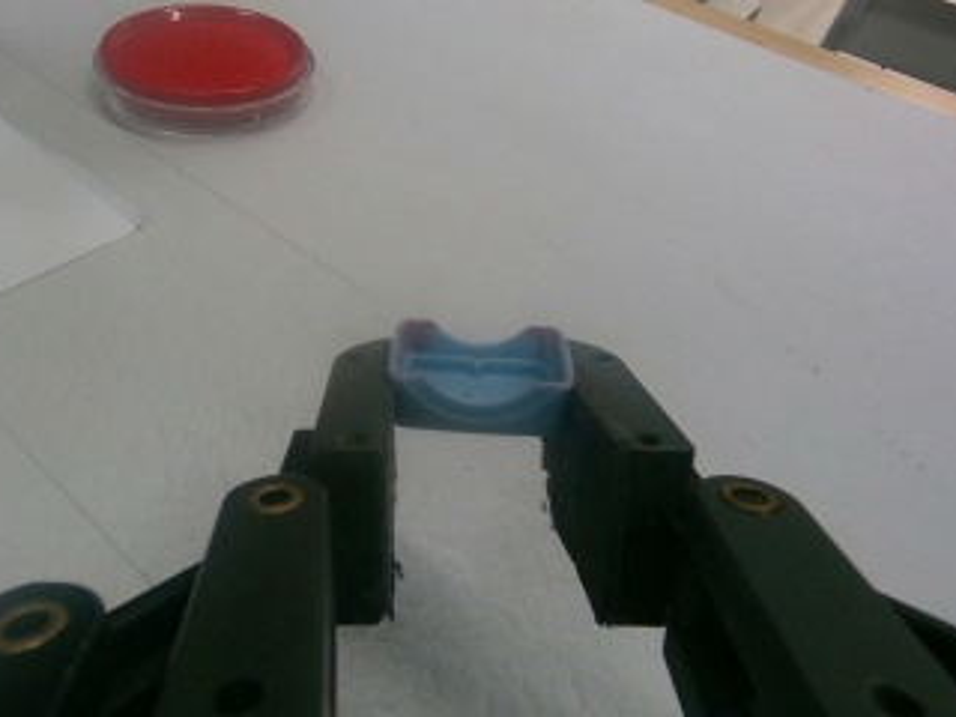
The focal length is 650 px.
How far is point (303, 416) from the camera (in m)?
0.16
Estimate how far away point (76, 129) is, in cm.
22.4
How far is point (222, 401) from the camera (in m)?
0.16
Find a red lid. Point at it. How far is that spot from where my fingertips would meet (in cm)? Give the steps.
Where the fingertips would meet: at (465, 407), depth ≈ 11.2 cm
Red lid: at (201, 55), depth ≈ 24.1 cm
Ahead = object depth - fingertip depth = 24.1 - 11.2 = 12.9 cm
Right of the fingertips ≈ -8.8 cm
Down from the fingertips ≈ -12.2 cm
Distance = √(ahead² + right² + down²) = √(12.9² + (-8.8)² + (-12.2)²) = 19.8 cm
